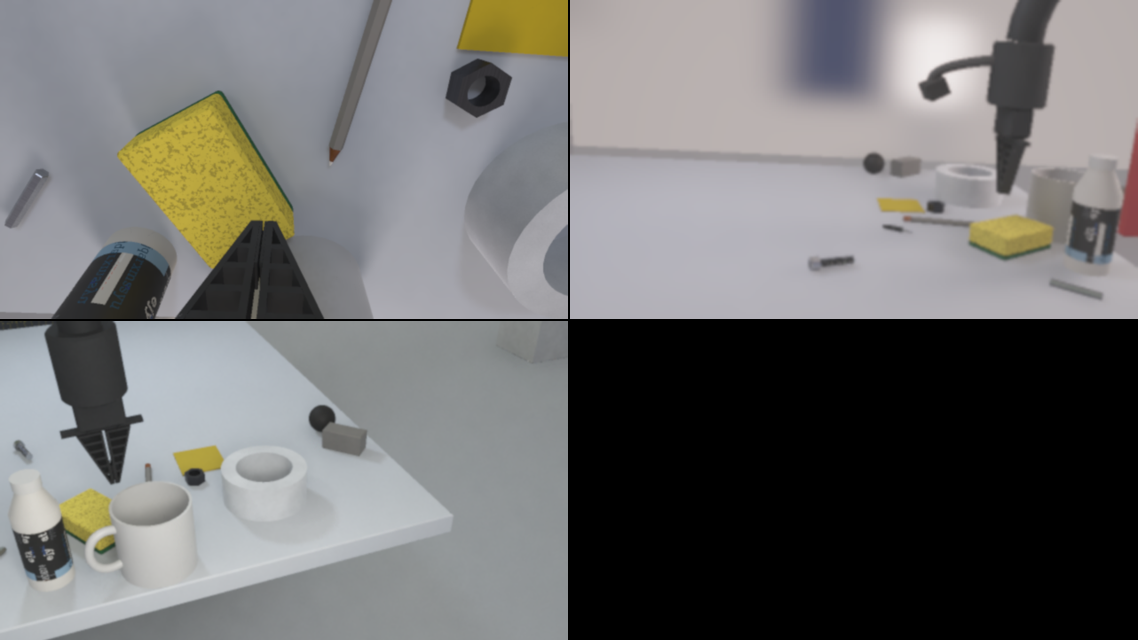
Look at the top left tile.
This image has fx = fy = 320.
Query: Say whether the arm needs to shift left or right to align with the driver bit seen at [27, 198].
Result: It's left for the driver bit seen at [27, 198].
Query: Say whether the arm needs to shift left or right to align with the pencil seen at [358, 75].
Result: It's right for the pencil seen at [358, 75].
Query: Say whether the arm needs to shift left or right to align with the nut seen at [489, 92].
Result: It's right for the nut seen at [489, 92].
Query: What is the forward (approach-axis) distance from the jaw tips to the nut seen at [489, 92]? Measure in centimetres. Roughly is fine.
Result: Around 6 centimetres to go.
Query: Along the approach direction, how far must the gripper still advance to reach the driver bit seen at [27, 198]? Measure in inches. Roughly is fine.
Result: Around 2 inches forward.
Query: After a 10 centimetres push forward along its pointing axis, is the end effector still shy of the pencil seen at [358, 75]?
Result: no
